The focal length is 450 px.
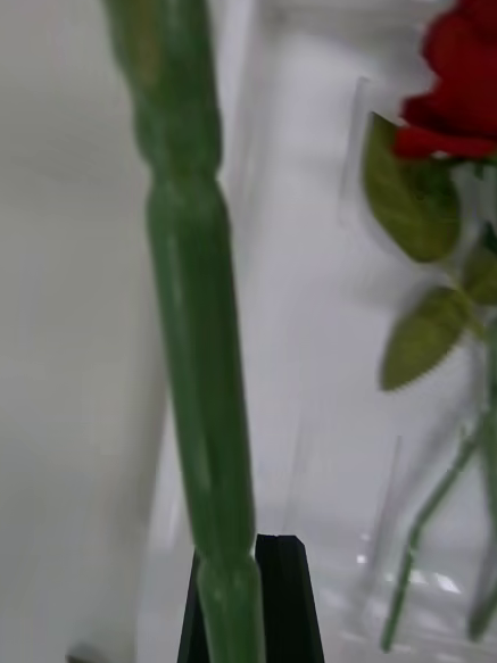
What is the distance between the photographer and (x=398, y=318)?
229 millimetres

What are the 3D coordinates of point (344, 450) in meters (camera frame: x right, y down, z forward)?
(0.051, 0.063, 0.239)

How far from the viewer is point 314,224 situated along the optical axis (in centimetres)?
23.0

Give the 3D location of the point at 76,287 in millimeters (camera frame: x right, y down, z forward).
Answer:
(-99, -26, 255)

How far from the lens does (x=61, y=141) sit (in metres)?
0.250

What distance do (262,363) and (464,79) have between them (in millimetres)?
155

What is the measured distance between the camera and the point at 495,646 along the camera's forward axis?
0.236m

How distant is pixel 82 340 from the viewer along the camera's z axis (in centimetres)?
25.7

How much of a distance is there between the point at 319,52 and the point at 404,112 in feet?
0.178

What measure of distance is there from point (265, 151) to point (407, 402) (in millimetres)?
149

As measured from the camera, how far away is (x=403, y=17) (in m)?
0.211

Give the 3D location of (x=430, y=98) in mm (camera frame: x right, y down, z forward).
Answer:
(84, -108, 205)

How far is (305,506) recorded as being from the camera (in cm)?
24.2

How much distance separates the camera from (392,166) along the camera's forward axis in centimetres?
21.4

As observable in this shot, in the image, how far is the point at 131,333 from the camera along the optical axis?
0.254 meters

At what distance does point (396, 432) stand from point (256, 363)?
0.082 metres

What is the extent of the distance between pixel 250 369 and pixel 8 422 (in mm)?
151

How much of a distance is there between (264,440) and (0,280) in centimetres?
17.9
